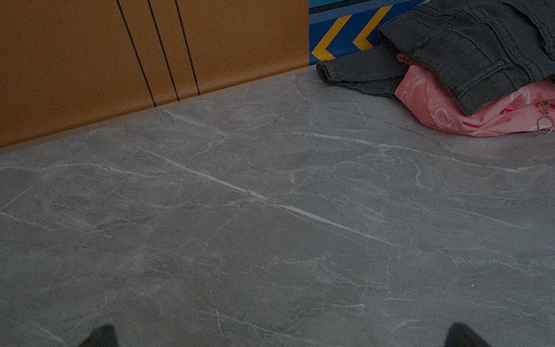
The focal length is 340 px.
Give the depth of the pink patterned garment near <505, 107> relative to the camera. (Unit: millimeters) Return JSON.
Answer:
{"answer_mm": 363}
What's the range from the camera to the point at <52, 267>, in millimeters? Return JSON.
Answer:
{"answer_mm": 343}
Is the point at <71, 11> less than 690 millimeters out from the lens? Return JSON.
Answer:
{"answer": true}
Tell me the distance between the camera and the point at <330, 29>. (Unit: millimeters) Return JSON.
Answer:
{"answer_mm": 568}
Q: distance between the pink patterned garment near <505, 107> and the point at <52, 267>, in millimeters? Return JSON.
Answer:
{"answer_mm": 501}
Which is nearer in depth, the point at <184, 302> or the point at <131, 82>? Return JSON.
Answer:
{"answer": "point at <184, 302>"}
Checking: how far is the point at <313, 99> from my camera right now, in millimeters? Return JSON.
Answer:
{"answer_mm": 496}
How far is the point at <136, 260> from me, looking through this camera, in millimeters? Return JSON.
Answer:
{"answer_mm": 341}
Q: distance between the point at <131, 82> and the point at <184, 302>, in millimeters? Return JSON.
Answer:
{"answer_mm": 342}
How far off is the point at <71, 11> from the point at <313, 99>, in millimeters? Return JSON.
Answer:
{"answer_mm": 337}
